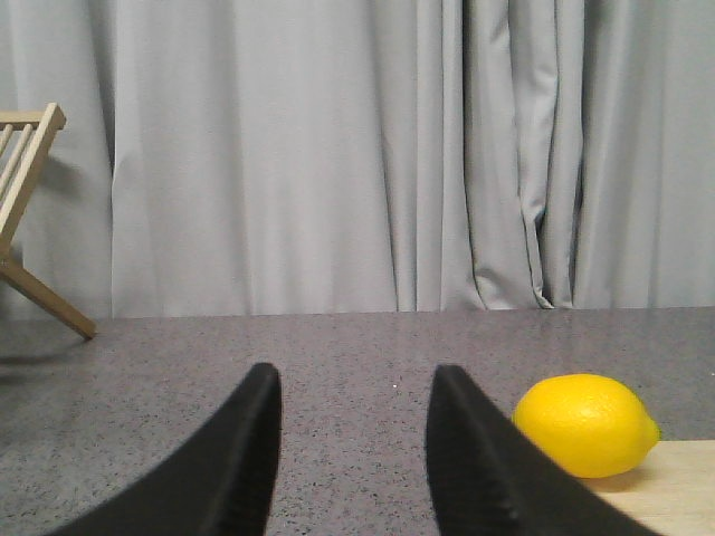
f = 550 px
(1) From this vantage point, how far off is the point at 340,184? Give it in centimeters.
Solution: 68.4 centimeters
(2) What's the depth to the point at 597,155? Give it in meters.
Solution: 0.682 meters
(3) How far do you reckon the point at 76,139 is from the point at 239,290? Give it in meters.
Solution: 0.268 meters
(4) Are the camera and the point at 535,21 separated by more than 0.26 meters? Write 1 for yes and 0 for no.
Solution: 1
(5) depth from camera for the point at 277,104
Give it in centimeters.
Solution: 69.6 centimeters
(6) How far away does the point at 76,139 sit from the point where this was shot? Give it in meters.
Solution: 0.663 meters
